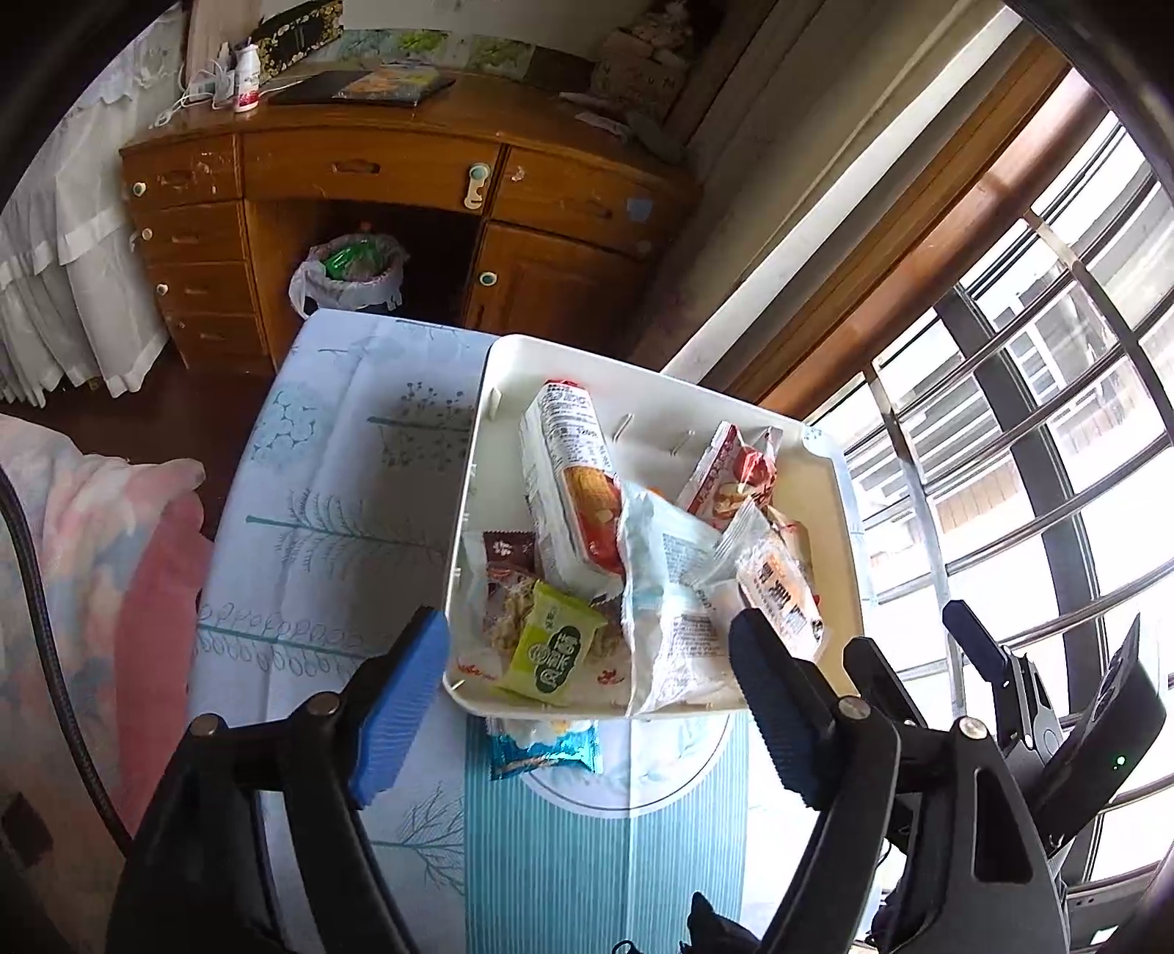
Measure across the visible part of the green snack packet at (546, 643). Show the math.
Physical span ≈ 3.9 cm
Edge pixels: (521, 634), (584, 657)
Apparent span = √((584 − 521)² + (657 − 634)²) = 67 px
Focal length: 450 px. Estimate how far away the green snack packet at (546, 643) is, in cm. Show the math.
Depth = focal length × physical span ÷ apparent span = 450 × 3.9 ÷ 67 = 26.2 cm
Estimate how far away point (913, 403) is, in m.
0.500
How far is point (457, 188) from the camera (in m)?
0.601
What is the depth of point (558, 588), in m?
0.281
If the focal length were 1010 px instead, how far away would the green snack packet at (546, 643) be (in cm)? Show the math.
Depth = focal length × physical span ÷ apparent span = 1010 × 3.9 ÷ 67 = 58.8 cm
